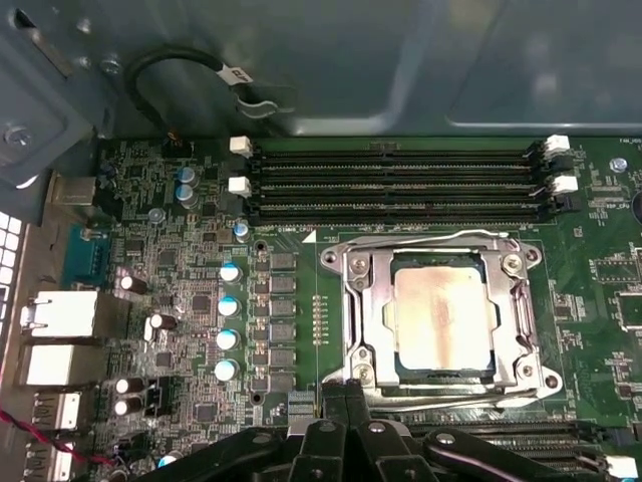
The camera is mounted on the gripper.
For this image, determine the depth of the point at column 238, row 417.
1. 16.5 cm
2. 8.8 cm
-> 1
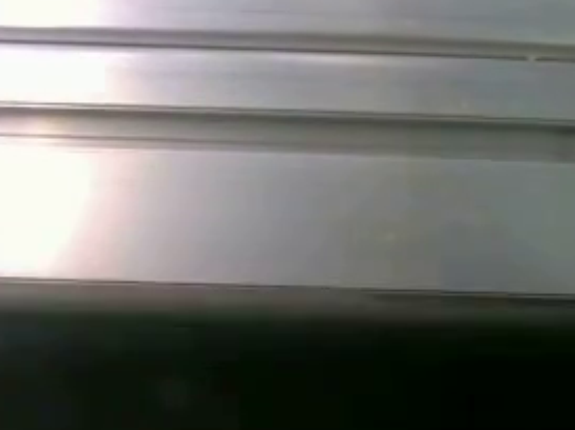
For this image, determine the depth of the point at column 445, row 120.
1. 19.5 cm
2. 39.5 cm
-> 1
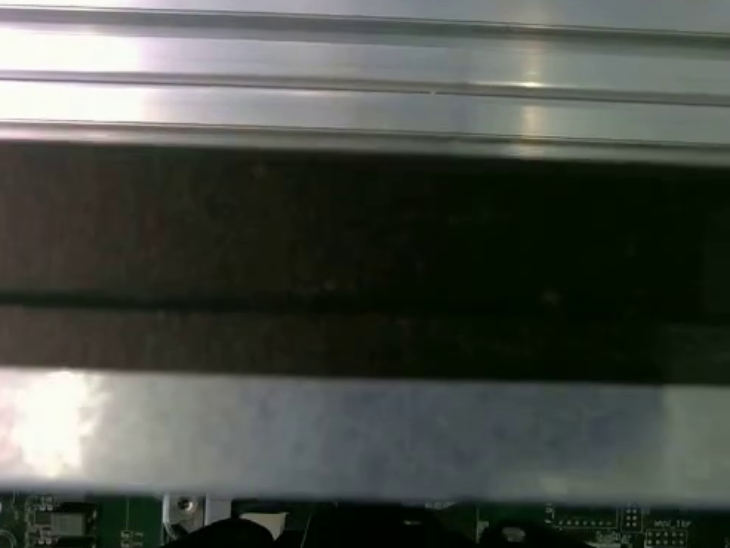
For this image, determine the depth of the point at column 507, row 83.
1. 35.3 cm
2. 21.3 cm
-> 2
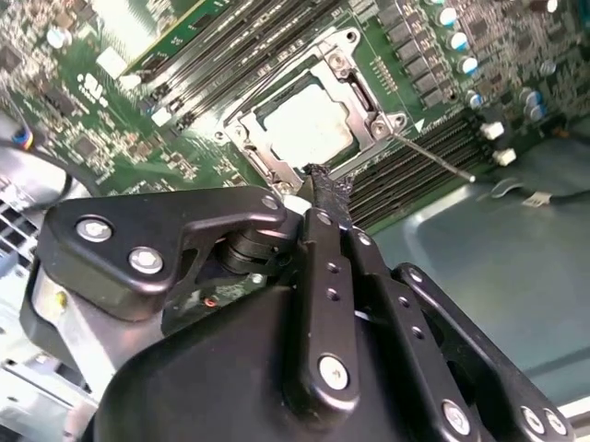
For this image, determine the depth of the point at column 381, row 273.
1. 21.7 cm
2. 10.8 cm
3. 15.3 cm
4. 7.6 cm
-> 2
